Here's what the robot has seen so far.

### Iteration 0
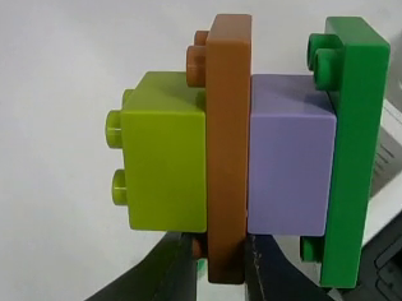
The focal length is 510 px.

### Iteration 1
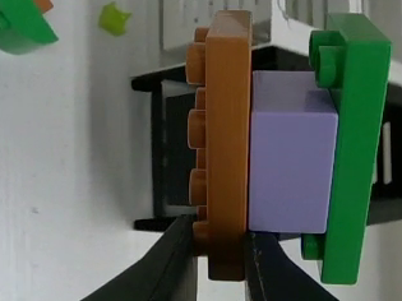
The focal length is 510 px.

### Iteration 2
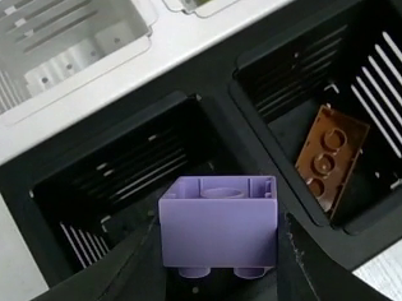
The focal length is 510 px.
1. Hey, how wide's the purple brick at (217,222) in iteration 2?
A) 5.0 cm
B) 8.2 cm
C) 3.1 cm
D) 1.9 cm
C) 3.1 cm
